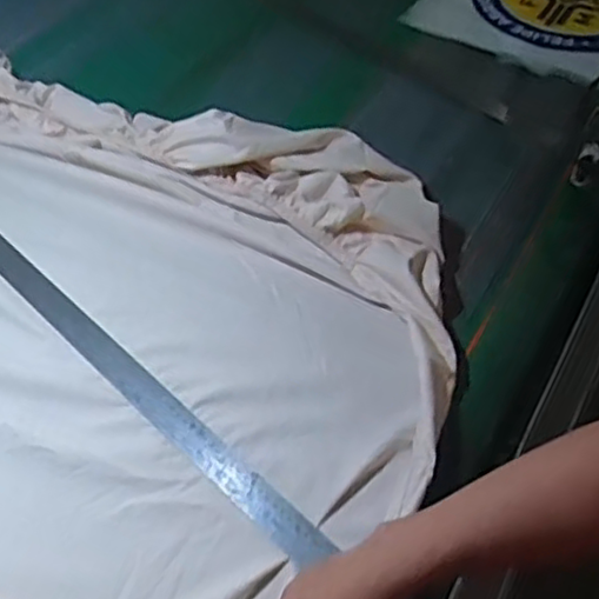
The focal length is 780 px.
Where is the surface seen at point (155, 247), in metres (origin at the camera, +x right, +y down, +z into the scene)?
(-0.159, -0.056, 0.875)

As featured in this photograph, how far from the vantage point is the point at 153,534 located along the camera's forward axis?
66.2 cm

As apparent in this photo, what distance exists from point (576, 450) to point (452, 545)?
103 mm

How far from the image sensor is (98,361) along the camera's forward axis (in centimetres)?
78.9

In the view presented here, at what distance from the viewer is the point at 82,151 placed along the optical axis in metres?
0.952

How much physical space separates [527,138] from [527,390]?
353 millimetres

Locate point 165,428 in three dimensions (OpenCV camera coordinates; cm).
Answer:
(-12.7, 12.4, 73.5)

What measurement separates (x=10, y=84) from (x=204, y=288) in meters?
0.406

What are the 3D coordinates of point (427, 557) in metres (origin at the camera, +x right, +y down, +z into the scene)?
(0.088, 0.176, 0.517)

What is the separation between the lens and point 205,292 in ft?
2.720

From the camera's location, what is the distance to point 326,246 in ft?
2.807

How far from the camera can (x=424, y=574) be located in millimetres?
516

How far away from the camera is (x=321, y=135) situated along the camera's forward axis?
0.919m

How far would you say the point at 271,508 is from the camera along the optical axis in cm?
67.4

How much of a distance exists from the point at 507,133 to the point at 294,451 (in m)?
0.536

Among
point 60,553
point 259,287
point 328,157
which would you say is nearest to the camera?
point 60,553

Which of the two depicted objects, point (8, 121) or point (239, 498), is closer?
point (239, 498)

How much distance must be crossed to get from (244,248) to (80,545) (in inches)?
14.25

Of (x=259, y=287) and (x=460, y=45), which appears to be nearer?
(x=259, y=287)

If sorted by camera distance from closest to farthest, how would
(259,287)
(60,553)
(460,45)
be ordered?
(60,553) < (259,287) < (460,45)

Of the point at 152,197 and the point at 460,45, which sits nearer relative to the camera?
the point at 152,197

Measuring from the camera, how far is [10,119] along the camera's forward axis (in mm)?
998

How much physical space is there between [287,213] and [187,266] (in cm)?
12.8
